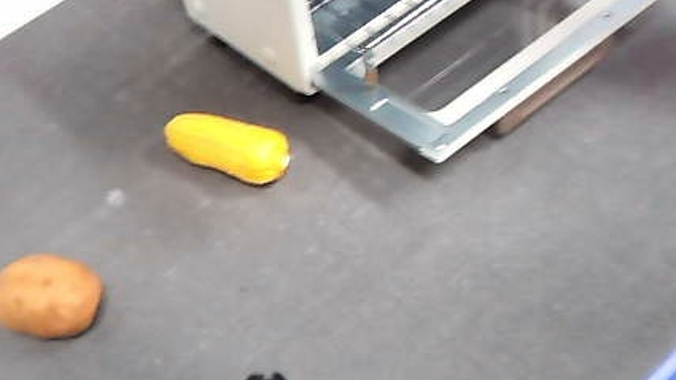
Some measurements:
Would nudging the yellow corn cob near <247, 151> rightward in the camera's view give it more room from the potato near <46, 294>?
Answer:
yes
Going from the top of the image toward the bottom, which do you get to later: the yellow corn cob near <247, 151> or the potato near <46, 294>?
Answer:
the potato
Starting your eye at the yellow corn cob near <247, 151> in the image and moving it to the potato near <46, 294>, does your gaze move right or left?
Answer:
left
